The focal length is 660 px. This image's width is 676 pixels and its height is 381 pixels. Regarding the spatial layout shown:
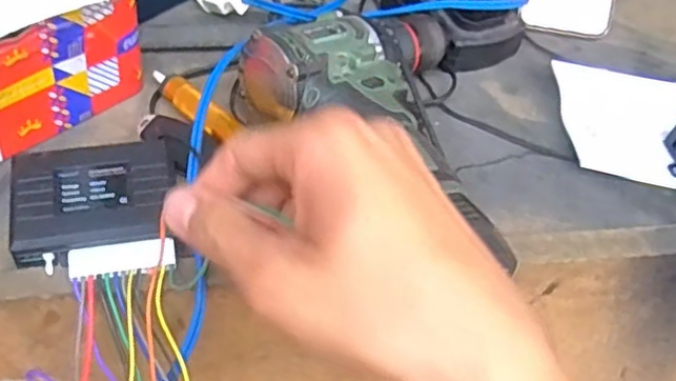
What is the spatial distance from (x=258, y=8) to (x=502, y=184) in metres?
0.22

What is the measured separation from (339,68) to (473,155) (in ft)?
0.36

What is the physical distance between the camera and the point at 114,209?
0.33 m

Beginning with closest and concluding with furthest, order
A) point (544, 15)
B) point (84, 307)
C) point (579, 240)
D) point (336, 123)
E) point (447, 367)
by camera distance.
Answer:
point (447, 367) < point (336, 123) < point (84, 307) < point (579, 240) < point (544, 15)

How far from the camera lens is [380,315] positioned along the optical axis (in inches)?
8.21

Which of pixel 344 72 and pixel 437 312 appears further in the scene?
pixel 344 72

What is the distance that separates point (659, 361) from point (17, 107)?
47.7cm

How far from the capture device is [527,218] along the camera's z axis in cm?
39.7

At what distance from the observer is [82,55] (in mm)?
373

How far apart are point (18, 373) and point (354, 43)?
0.901 ft

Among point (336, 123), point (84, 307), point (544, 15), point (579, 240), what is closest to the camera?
point (336, 123)

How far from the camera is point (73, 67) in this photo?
0.37 m

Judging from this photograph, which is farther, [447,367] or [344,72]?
[344,72]

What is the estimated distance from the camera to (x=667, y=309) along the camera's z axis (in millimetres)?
453

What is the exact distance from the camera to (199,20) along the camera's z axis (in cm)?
48.0

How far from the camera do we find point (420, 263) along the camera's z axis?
0.21m

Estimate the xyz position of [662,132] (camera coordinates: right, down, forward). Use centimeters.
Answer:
(21.0, -3.9, 46.0)

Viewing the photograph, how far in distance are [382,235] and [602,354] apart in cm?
34.0

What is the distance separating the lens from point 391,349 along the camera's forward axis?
20.8 cm

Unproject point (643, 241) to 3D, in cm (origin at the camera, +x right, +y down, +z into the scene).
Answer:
(17.0, 2.8, 39.7)

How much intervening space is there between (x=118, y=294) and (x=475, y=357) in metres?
0.19

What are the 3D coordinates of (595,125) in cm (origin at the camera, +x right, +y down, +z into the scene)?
(16.7, -4.3, 45.6)

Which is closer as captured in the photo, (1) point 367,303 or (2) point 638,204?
(1) point 367,303
